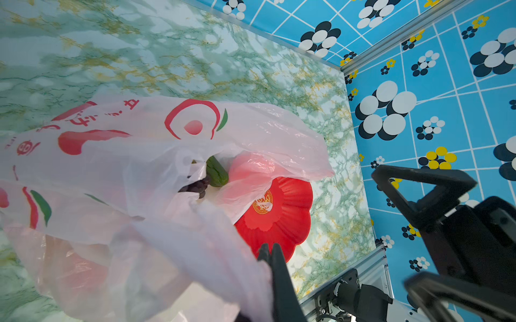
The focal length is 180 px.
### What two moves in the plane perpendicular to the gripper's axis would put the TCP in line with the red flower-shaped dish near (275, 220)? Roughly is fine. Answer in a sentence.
In the end effector's frame, pointing the fingers straight at the red flower-shaped dish near (275, 220) calls for a shift of 0.02 m right and 0.27 m down.

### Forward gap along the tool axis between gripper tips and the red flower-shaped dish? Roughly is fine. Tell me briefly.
The red flower-shaped dish: 0.27 m.

